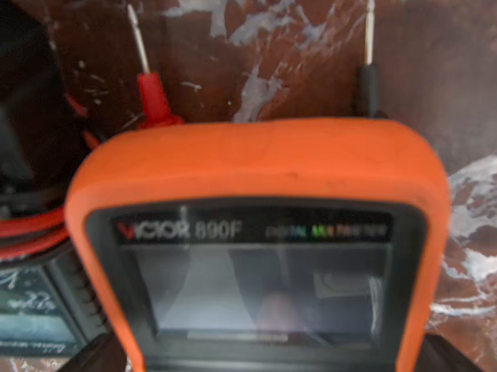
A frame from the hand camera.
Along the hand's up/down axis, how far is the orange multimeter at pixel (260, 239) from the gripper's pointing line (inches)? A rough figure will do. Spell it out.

two inches up

